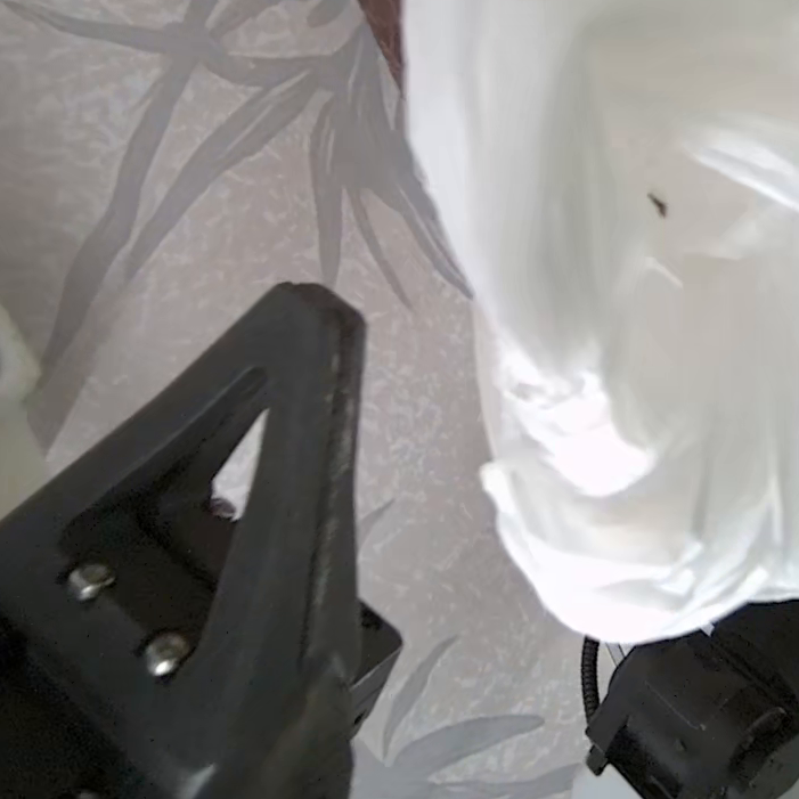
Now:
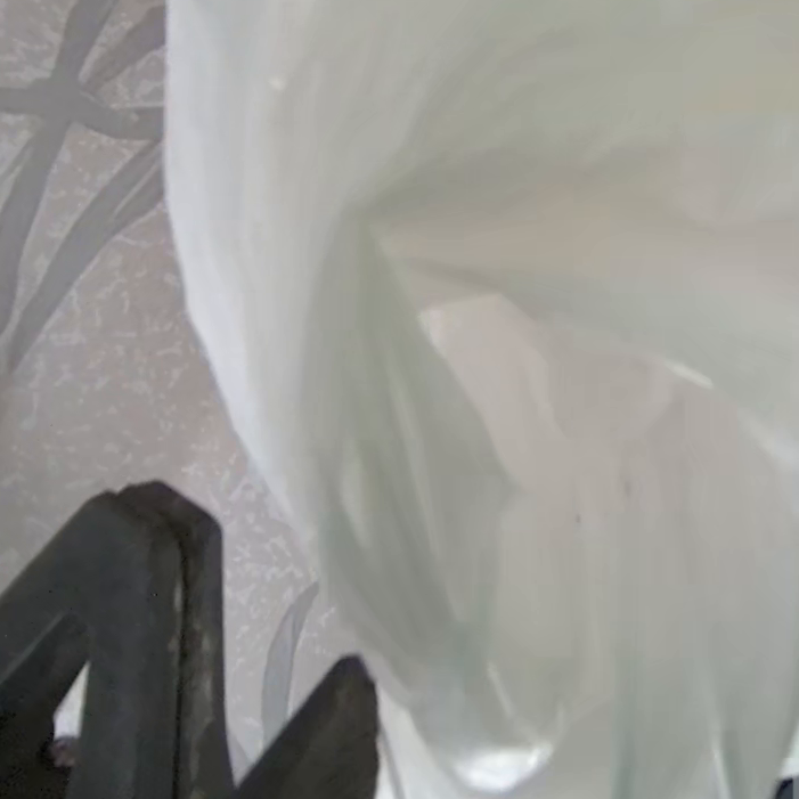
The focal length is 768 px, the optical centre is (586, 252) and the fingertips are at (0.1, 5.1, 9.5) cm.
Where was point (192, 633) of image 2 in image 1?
[342, 394]
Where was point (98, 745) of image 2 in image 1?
[274, 458]
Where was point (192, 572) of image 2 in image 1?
[346, 348]
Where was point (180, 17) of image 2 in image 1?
out of view
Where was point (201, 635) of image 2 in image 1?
[347, 399]
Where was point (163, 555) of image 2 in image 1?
[328, 330]
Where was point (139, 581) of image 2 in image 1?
[310, 345]
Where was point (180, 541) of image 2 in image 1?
[340, 323]
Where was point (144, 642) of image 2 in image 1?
[309, 390]
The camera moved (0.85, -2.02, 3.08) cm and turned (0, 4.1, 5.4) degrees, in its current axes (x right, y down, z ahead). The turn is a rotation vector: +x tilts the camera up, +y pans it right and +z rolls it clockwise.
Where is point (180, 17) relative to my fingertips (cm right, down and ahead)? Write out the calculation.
In image 1: out of view, so can't triangulate
Depth by eye: about 8.9 cm
Right of the camera: about -4.7 cm
Down from the camera: about -2.5 cm
From the fingertips = (right, down, depth) - fingertips = (-4.7, -2.5, 8.9) - (0.1, 5.1, 9.5) = (-4.8, -7.6, -0.6) cm
Is that point where the fingertips would close? no
